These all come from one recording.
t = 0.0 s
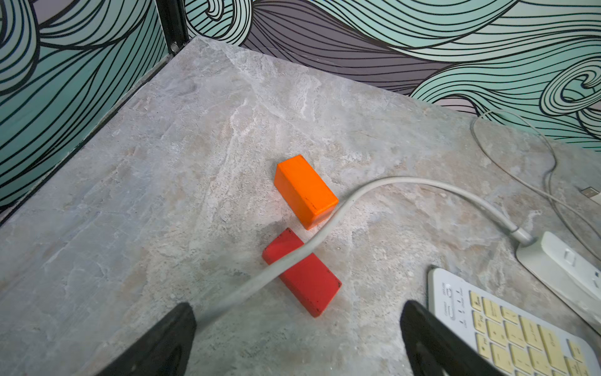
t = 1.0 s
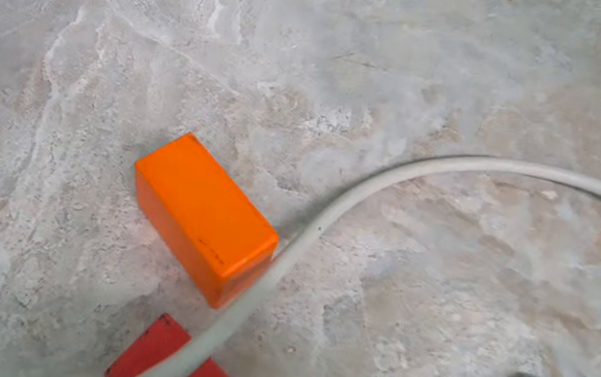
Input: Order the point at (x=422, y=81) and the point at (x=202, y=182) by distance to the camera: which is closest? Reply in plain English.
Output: The point at (x=202, y=182), by the look of it.
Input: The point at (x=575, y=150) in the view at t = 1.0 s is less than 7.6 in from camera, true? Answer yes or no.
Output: No.
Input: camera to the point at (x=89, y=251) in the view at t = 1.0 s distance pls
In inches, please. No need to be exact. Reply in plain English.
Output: Somewhere near 7 in.
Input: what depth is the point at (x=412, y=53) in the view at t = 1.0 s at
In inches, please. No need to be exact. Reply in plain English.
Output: The depth is 12 in.
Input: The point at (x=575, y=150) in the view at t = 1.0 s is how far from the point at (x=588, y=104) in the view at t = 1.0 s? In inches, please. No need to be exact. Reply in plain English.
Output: That's roughly 2 in.
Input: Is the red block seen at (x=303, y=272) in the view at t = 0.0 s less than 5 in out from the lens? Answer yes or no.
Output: No.
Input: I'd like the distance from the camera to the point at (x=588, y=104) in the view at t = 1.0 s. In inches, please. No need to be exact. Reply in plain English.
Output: Looks like 12 in.
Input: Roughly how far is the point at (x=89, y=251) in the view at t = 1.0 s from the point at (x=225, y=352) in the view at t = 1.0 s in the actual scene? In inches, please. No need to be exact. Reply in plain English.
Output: Estimated: 3 in.
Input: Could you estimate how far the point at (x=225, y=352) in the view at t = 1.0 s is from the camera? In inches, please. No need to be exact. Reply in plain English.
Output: Its depth is about 7 in.
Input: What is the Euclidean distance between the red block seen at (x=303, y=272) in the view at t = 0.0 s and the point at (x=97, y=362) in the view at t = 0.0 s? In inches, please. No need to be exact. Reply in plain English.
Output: Best guess: 5 in.
